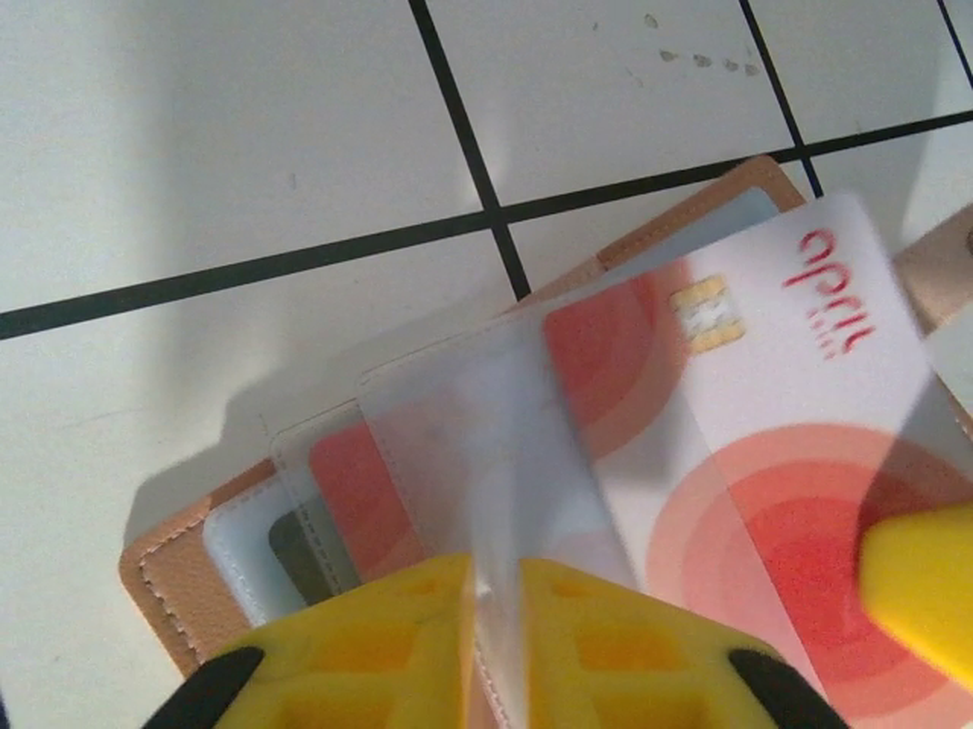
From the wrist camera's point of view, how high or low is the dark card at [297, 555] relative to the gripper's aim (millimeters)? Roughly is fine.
Up 6 millimetres
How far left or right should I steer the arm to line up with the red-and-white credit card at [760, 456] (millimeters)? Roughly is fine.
Right 43 millimetres
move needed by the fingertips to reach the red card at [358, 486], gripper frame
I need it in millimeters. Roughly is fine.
Left 21 millimetres / up 15 millimetres / forward 5 millimetres
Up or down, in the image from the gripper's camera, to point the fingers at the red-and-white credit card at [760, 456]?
Up
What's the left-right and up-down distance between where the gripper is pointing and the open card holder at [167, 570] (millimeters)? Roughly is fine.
Left 48 millimetres / up 6 millimetres
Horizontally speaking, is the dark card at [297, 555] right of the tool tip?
No
